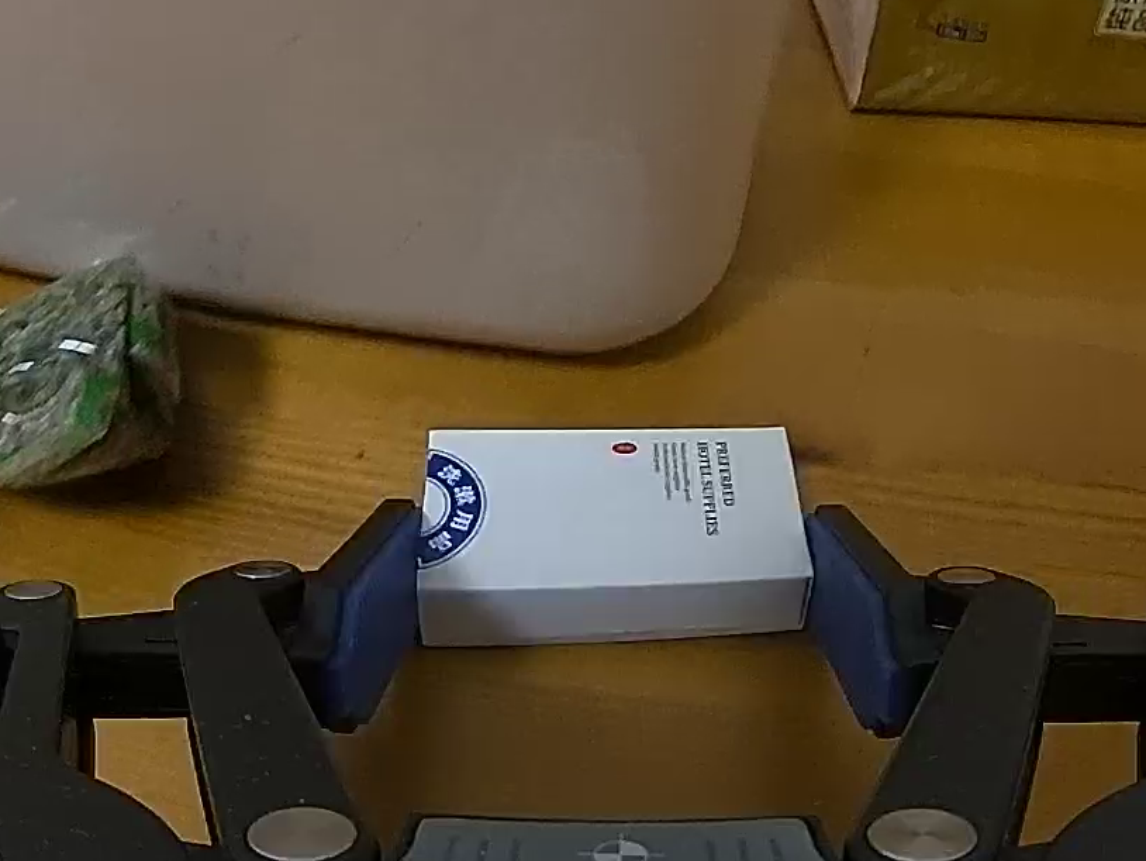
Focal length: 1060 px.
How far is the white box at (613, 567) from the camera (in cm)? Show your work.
Real span ~ 3.0 cm
Opposite edges: (613, 431), (614, 642)
Span in the image = sqrt((614 - 613)**2 + (642 - 431)**2) = 211 px
Depth = focal length * real span / span in the image = 1060 * 3.0 / 211 = 15.1 cm
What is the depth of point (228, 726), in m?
0.069
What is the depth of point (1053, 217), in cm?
24.1
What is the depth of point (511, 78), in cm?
14.5
